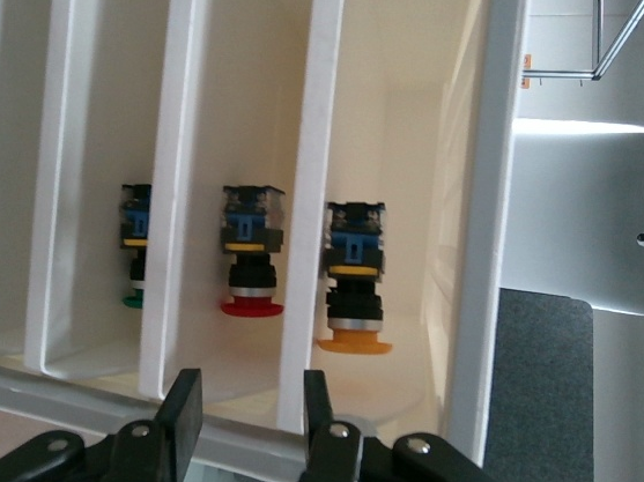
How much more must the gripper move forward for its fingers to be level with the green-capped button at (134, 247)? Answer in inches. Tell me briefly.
Close to 4.6 inches.
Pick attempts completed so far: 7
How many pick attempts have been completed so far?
7 pick attempts.
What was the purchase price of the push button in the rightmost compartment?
The photo cannot show its price.
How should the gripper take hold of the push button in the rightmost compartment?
Gently, by the sides of its body.
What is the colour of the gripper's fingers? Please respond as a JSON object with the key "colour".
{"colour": "black"}
